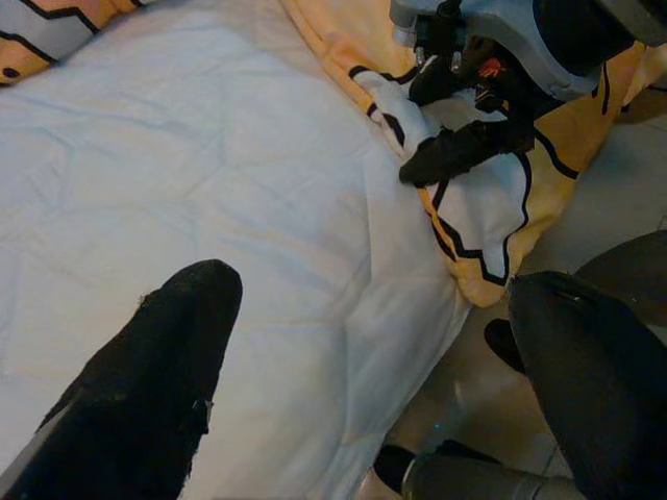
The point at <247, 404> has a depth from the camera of 0.247 metres.
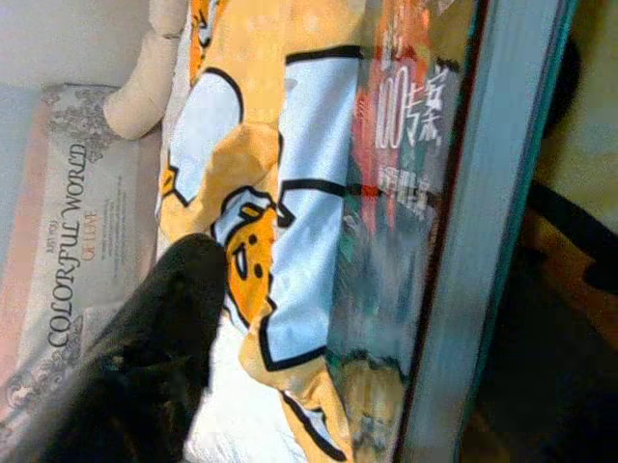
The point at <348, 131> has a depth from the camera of 0.180 metres.
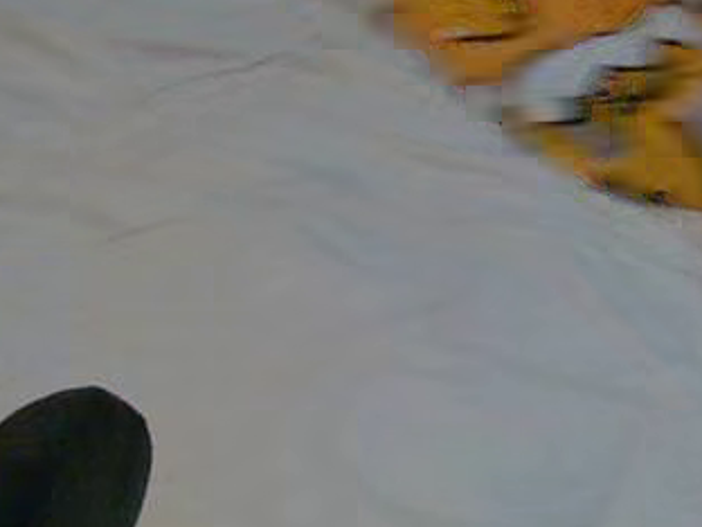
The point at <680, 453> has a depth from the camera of 0.329 metres.
